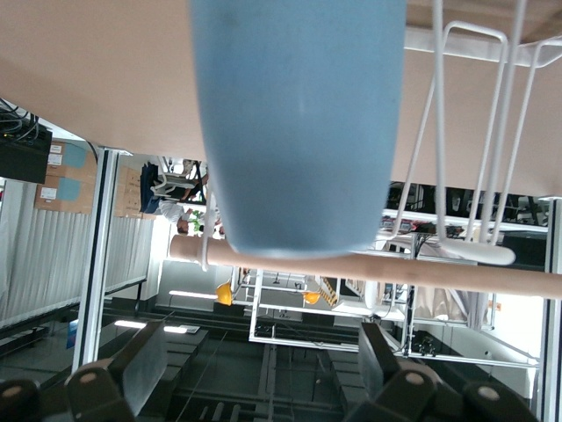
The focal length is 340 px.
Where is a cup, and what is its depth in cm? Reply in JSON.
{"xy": [298, 123], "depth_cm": 11.7}
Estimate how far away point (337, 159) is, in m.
0.123
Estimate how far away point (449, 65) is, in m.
0.294
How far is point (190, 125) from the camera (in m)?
0.559
